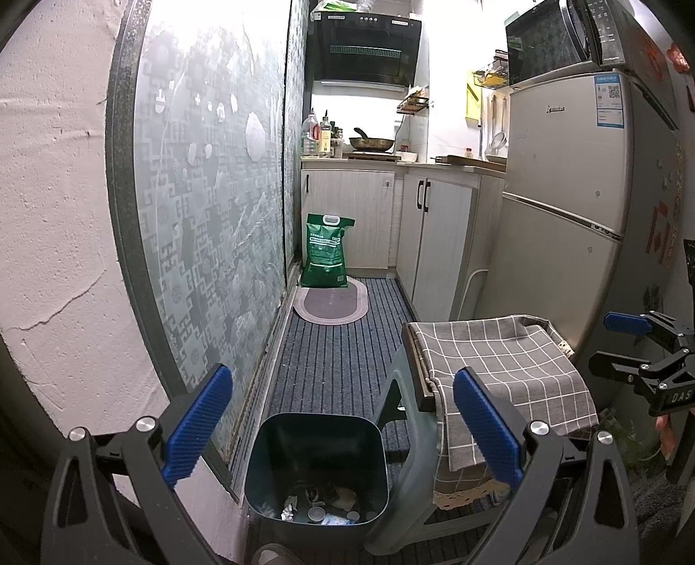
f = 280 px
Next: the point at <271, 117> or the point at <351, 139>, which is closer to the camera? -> The point at <271, 117>
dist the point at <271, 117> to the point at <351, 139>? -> Approximately 102.8 centimeters
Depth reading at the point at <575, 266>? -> Approximately 38.7 centimeters
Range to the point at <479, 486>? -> Approximately 26.4 centimeters
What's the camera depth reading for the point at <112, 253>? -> Approximately 17.1 centimeters
